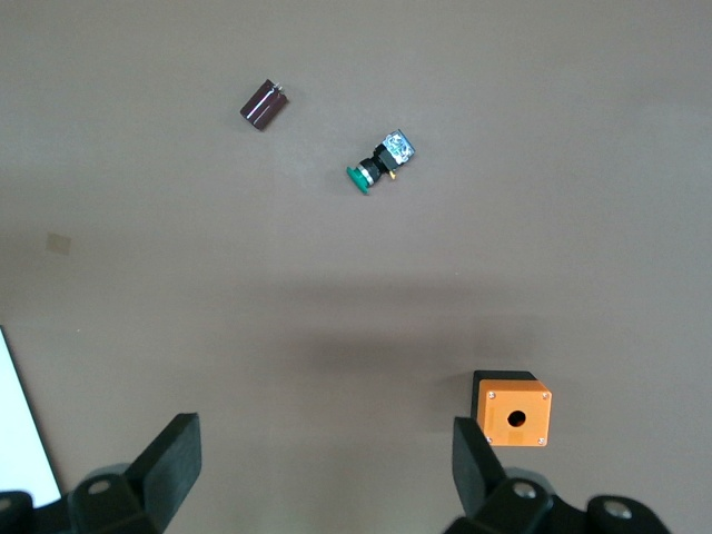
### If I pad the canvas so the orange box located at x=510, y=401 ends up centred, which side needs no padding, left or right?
Left.

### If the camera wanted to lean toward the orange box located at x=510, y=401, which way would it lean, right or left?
Right.

